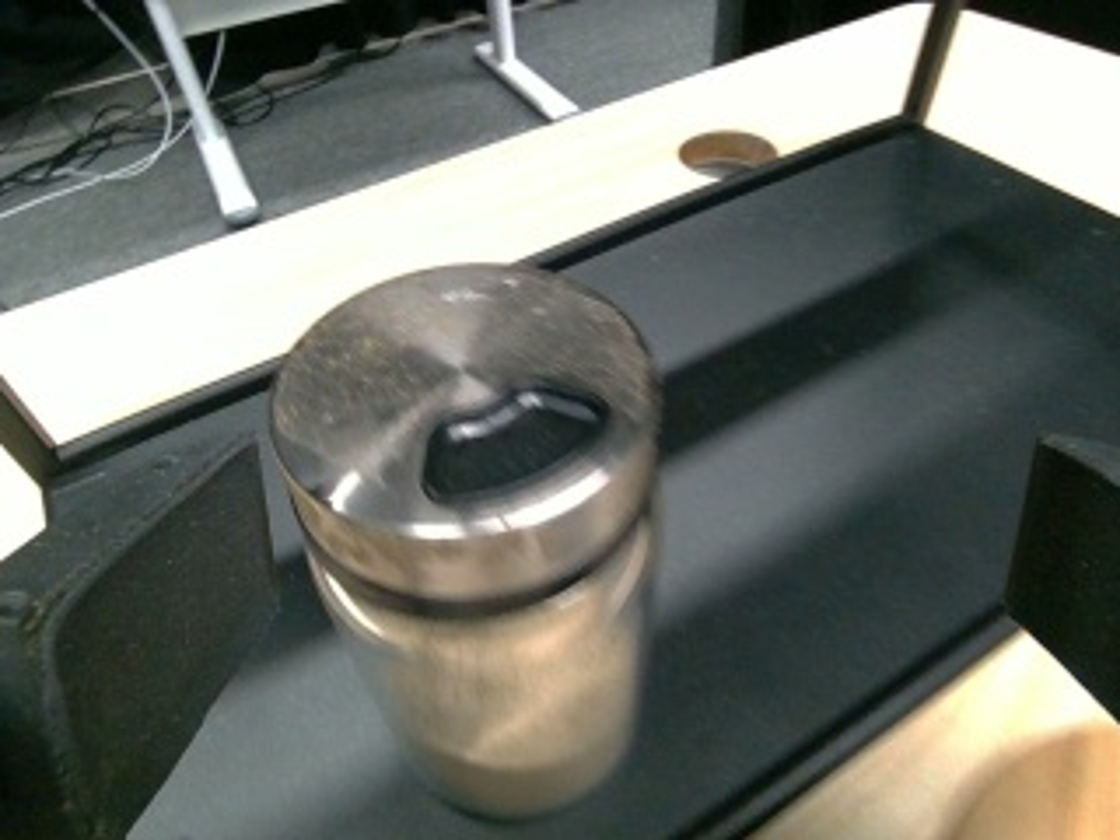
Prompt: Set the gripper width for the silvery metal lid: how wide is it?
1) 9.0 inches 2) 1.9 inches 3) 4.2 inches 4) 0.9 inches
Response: 2

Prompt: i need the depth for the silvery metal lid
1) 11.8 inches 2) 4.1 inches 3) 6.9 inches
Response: 2

